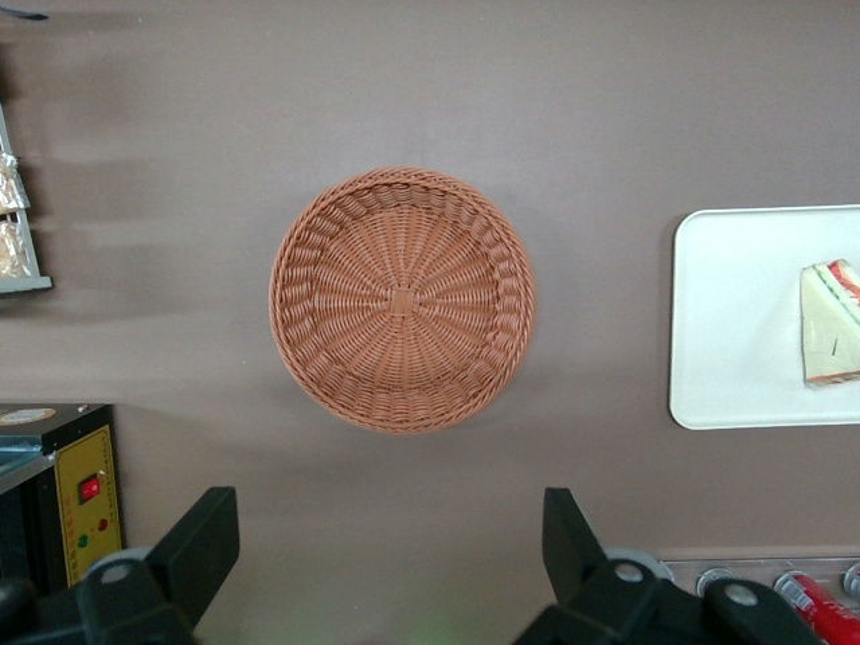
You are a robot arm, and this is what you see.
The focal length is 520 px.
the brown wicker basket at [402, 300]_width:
29 cm
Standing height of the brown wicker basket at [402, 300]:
5 cm
